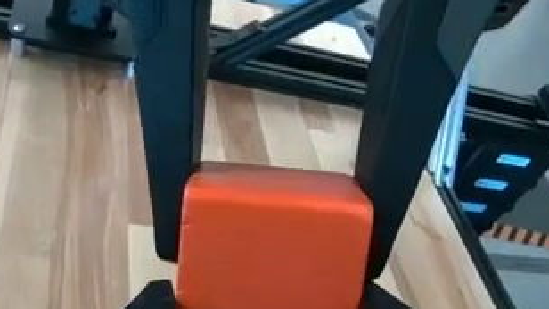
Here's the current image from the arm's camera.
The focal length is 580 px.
Looking at this photo, is the spot at 533,288 or the spot at 284,79 farther from where the picture was taken? Reply in plain English. -> Of the spot at 533,288 and the spot at 284,79, the one sitting further away is the spot at 533,288.
does the camera sit more than 100 cm from the spot at 517,279
True or false? -> true
Given the spot at 514,270 and the spot at 220,218, return the one closer to the camera. Reply in plain English. -> Comparing the spot at 514,270 with the spot at 220,218, the nearer to the camera is the spot at 220,218.
how far away is the spot at 9,20 from the camera in this shot
A rough figure will do. Reply in plain English. -> The image puts the spot at 9,20 at a depth of 52 cm.
Give the depth of the spot at 161,111 relative to the camera. A rough figure will do. Reply in plain English. -> The scene depth at the spot at 161,111 is 11 cm.
